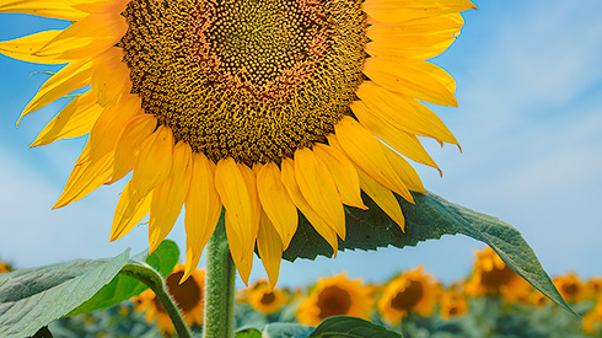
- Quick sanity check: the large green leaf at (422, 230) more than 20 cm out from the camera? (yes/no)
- Yes
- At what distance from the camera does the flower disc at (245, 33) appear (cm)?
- 40.4 cm
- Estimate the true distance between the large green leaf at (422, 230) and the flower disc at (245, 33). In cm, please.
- 13.5 cm
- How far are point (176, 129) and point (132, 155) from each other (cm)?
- 2.7 cm
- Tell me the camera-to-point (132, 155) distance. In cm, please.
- 40.3 cm
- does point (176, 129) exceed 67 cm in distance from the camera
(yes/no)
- No
